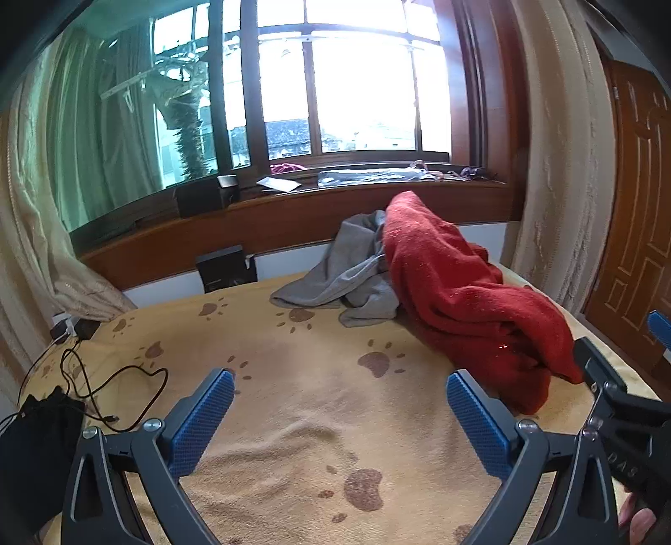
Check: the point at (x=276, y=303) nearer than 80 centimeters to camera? Yep
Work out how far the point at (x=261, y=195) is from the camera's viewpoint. Roughly 45.4 centimeters
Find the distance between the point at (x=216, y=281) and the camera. Roughly 47.6 centimeters
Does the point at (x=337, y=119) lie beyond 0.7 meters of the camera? Yep
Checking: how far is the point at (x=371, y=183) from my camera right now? Roughly 48.3 centimeters
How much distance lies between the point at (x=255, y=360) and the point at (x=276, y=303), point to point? Roughly 12.7 centimeters
